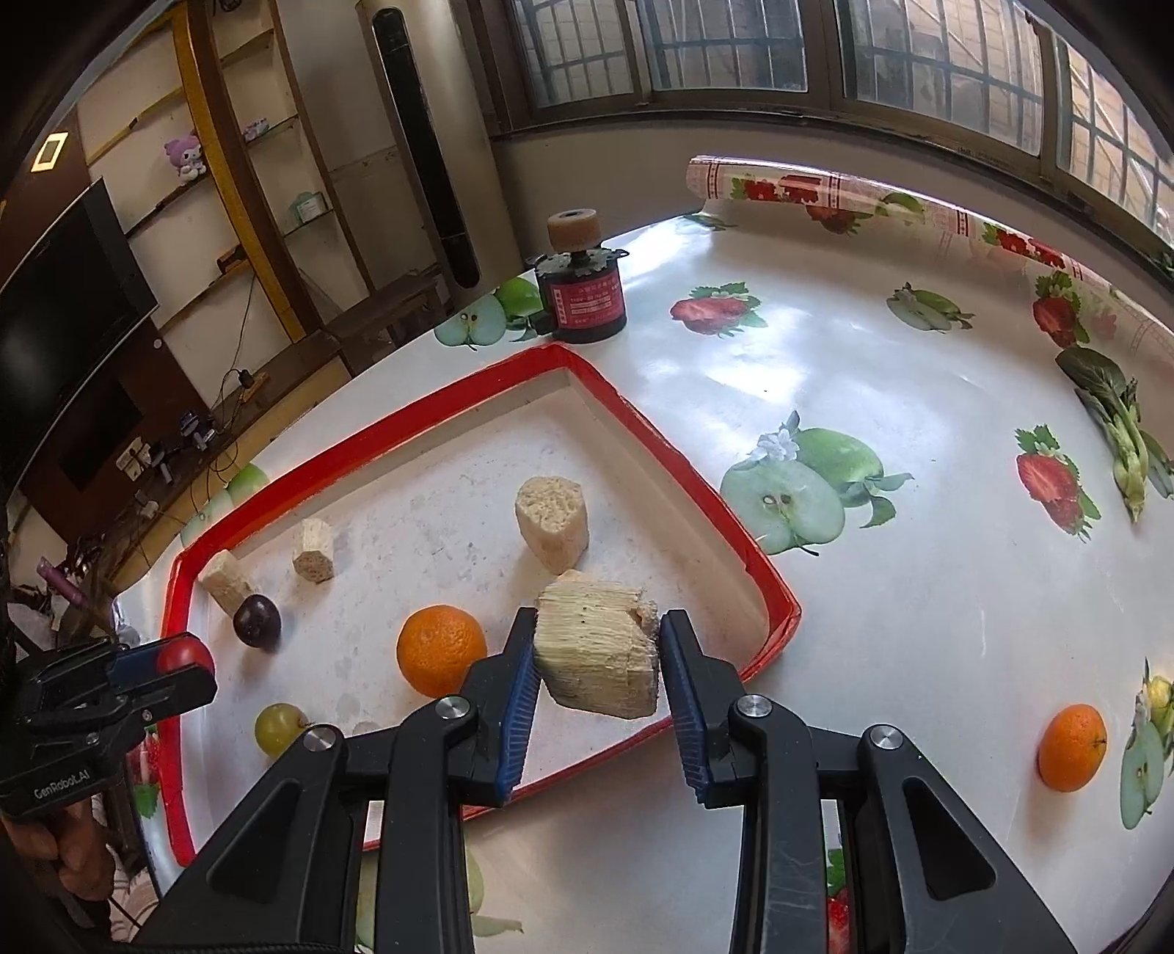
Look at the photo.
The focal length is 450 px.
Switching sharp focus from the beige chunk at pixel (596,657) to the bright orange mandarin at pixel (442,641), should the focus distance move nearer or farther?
farther
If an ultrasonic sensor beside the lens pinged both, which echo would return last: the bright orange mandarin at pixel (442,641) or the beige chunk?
the bright orange mandarin
